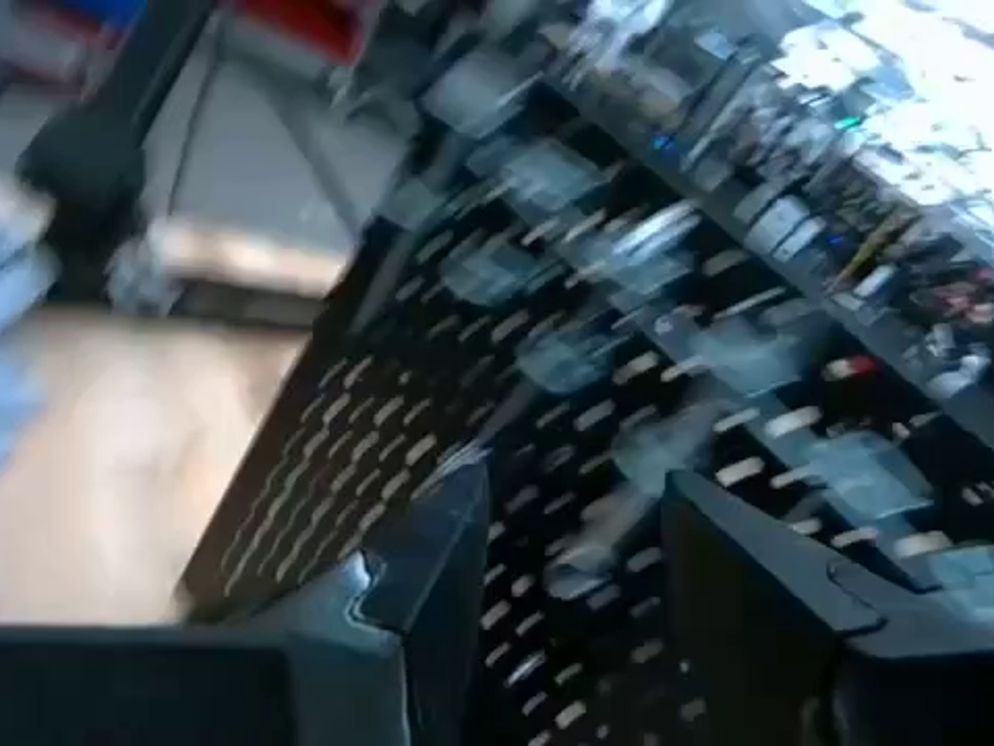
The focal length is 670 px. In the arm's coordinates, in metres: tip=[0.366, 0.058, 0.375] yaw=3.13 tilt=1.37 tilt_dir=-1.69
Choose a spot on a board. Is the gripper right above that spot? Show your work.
Board: at (469, 374)
Going straight down, the gripper lands: below the picture
Gap right in the picture ≈ 0.004 m
Gap up in the picture ≈ 0.130 m
Picture right, in the arm's axes = (cos(yaw), sin(yaw)) = (cos(3.13), sin(3.13)) = (-1.000, 0.012)
Picture up, in the arm's axes = (-sin(yaw), cos(yaw)) = (-0.012, -1.000)
Move = gap right × picture right + gap up × picture up = 0.004 × (-1.000, 0.012) + 0.130 × (-0.012, -1.000) = (-0.006, -0.130) m
New position = tip + move = (0.366, 0.058) + (-0.006, -0.130) = (0.360, -0.072) m
Distance to move = √((-0.006)² + (-0.130)²) = 0.130 m
Lined up (within 0.02 m)? 0.130 ≥ 0.02, so no
